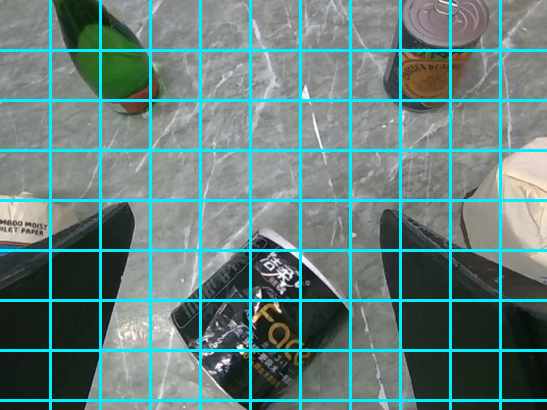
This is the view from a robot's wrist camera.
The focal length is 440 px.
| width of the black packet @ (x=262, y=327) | 9.9 cm |
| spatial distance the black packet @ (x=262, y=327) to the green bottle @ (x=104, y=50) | 28.0 cm |
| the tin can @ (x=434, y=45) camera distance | 36.9 cm |
